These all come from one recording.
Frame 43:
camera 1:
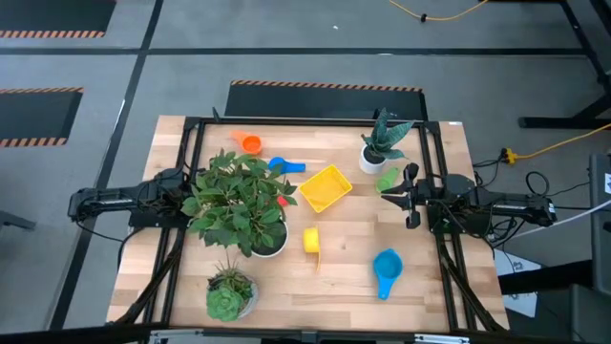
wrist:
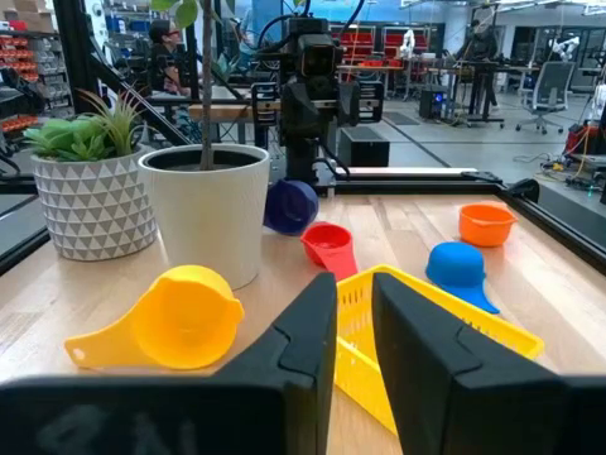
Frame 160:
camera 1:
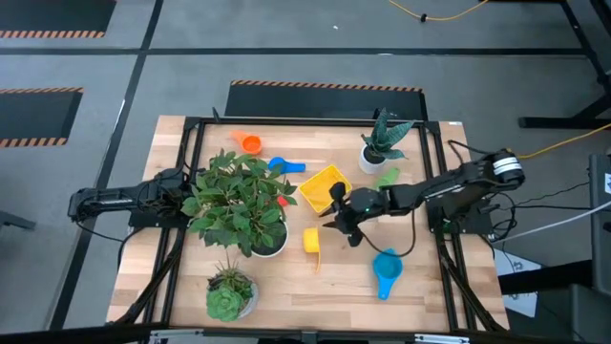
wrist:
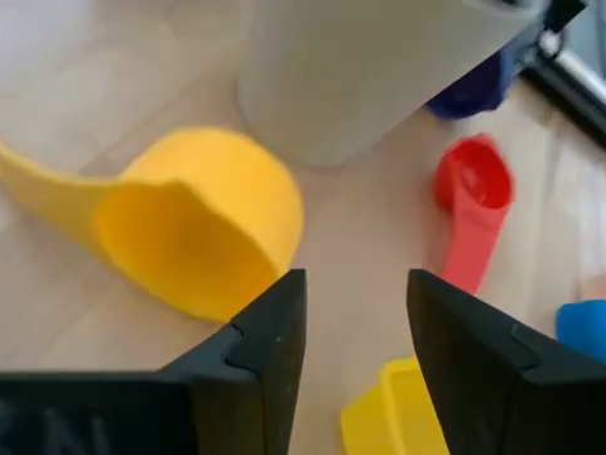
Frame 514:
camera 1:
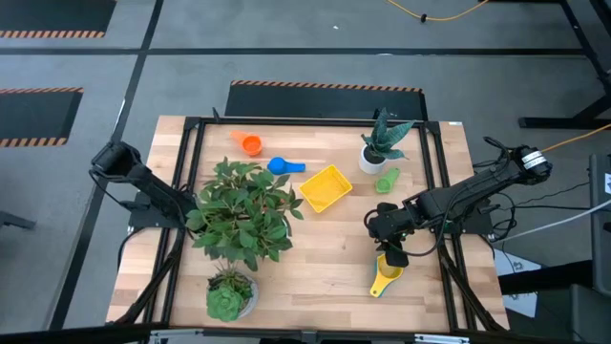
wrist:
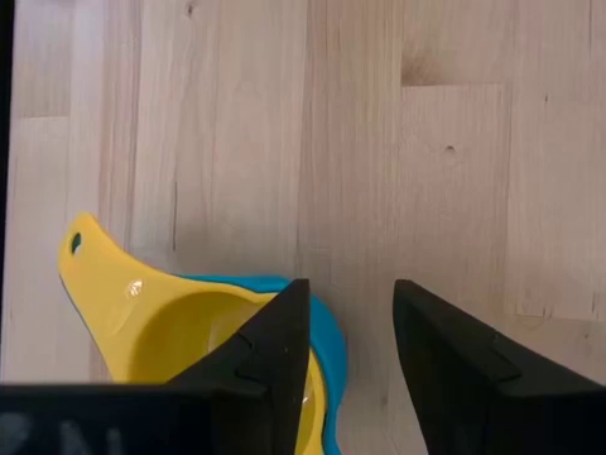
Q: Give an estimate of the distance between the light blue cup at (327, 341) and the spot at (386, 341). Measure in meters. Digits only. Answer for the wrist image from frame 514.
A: 0.03
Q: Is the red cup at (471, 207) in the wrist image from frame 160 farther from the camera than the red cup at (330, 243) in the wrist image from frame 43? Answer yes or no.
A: no
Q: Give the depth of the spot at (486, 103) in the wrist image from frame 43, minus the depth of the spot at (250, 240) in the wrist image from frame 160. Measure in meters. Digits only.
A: 5.41
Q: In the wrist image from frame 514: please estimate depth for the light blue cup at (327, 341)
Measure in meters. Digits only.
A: 0.17
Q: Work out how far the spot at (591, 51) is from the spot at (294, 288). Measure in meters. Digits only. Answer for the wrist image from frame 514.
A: 0.16
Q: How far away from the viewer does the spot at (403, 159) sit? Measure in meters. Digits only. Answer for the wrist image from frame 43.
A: 4.06
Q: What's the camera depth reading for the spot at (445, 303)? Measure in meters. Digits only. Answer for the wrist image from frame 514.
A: 0.09
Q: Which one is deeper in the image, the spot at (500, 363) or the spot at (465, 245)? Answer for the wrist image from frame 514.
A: spot at (465, 245)
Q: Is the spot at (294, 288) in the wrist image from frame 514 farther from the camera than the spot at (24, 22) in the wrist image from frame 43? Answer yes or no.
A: no
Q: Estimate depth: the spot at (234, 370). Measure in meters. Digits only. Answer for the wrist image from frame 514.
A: 0.06
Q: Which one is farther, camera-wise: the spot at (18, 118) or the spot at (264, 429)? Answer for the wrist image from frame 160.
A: spot at (18, 118)
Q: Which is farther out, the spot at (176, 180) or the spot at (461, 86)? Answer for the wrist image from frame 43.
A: spot at (461, 86)
